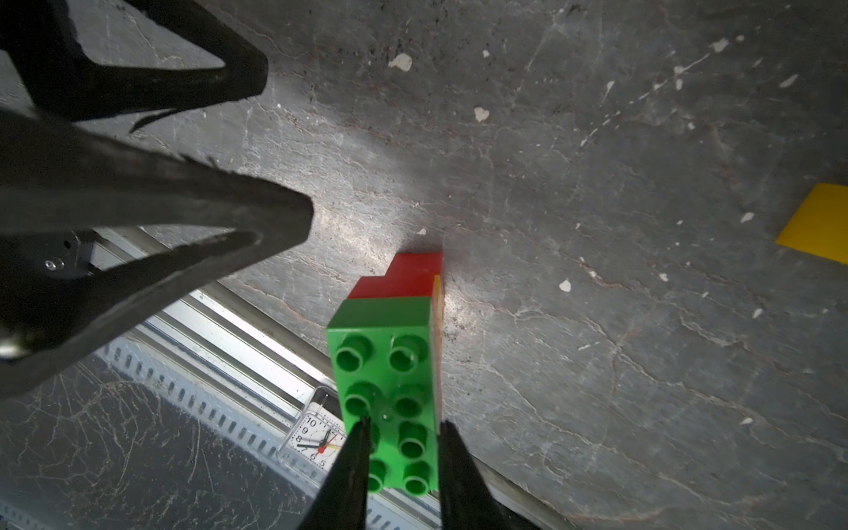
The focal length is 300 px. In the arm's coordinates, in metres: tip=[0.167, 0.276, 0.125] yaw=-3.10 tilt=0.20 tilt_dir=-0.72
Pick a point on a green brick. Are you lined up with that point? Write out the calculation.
Green brick: pixel (381, 343)
Where the gripper would land: (410, 435)
Offset right in the picture ≈ -0.010 m
Offset up in the picture ≈ 0.029 m
Picture right, in the arm's axes = (cos(yaw), sin(yaw)) = (cos(-3.10), sin(-3.10)) = (-0.999, -0.042)
Picture up, in the arm's axes = (-sin(yaw), cos(yaw)) = (0.042, -0.999)
Move = offset right × picture right + offset up × picture up = -0.010 × (-0.999, -0.042) + 0.029 × (0.042, -0.999) = (0.011, -0.029) m
New position = tip + move = (0.167, 0.276) + (0.011, -0.029) = (0.178, 0.247) m
Distance to move = √(0.011² + (-0.029)²) = 0.031 m
Lined up (within 0.02 m)? 0.031 ≥ 0.02, so no
